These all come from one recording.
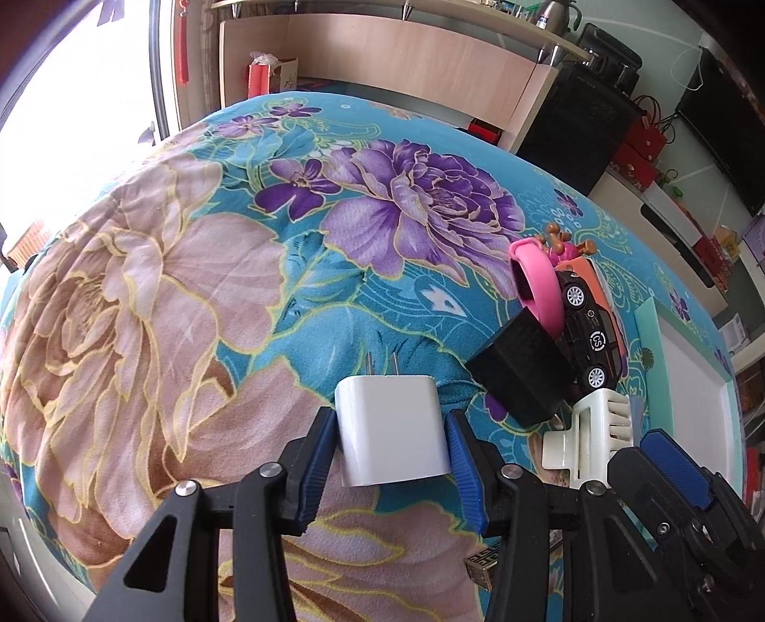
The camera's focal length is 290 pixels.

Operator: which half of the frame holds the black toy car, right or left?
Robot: right
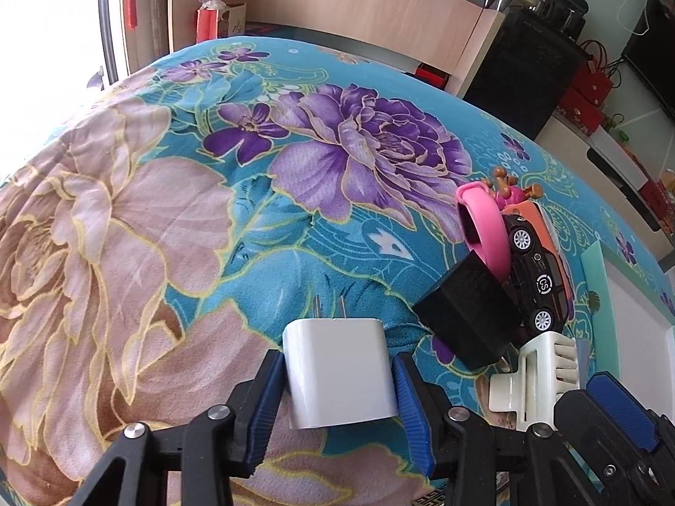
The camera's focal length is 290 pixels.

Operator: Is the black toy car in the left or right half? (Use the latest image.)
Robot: right
